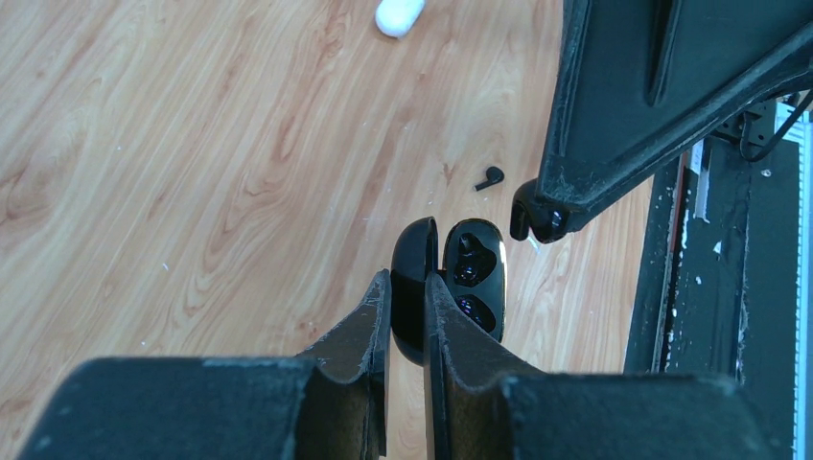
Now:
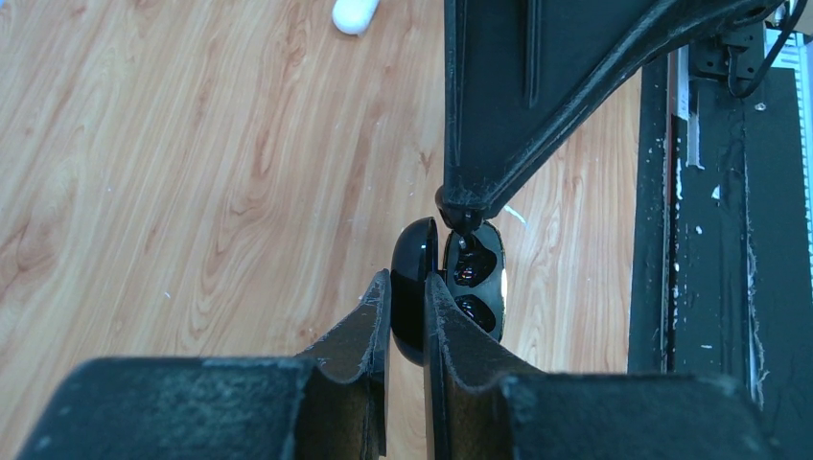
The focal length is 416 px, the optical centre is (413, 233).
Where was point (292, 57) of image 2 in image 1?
[329, 47]
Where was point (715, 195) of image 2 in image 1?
[717, 250]
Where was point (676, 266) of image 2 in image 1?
[674, 312]
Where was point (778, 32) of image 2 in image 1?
[790, 107]
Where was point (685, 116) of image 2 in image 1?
[696, 170]
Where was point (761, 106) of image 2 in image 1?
[767, 173]
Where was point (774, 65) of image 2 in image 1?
[784, 137]
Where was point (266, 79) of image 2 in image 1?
[299, 64]
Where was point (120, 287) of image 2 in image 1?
[115, 250]
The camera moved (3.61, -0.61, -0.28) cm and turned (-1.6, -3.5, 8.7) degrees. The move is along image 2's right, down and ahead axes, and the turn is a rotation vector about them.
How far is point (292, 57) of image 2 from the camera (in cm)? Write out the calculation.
Match in image 1: (329, 47)
Lens distortion: small
With the camera's turn undone = (329, 47) rotated by (1.6, 3.5, -8.7) degrees = (326, 48)
Parallax in x = 326 - 292 = 34 px
Pixels from centre = 326 - 413 = -87 px
Depth = (focal length * move right - pixels from centre * move ahead) / parallax = (416 * 3.61 - (-87) * (-0.28)) / 34 = (1501.76 - 24.36) / 34 = 1477.4 / 34 = 43.5 cm
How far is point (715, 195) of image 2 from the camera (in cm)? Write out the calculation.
Match in image 1: (717, 250)
Lens distortion: small
With the camera's turn undone = (717, 250) rotated by (1.6, 3.5, -8.7) degrees = (756, 189)
Parallax in x = 756 - 715 = 41 px
Pixels from centre = 756 - 413 = 343 px
Depth = (focal length * move right - pixels from centre * move ahead) / parallax = (416 * 3.61 - 343 * (-0.28)) / 41 = (1501.76 - (-96.04)) / 41 = 1597.8 / 41 = 39.0 cm
